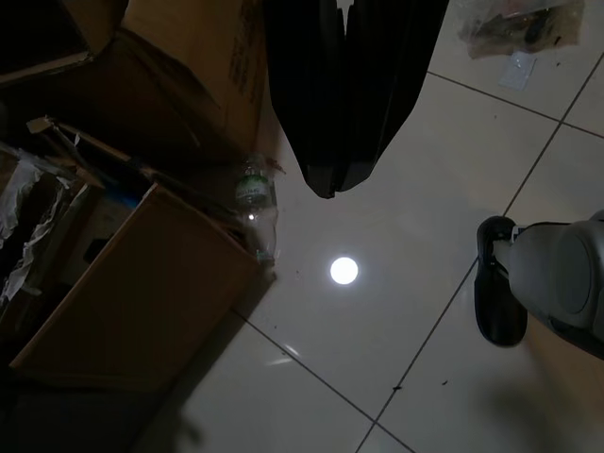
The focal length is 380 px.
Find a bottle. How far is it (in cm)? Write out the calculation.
Pixel: (255, 193)
Edges: (249, 156), (264, 262)
Size in the image = √((264 - 249)² + (262 - 156)²) = 107 px
Actual size ≈ 20.1 cm
Depth = focal length · actual size / size in the image = 380 · 20.1 / 107 = 71.4 cm
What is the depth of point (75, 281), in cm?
38.7
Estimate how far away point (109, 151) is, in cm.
42.6
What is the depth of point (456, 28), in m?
0.701
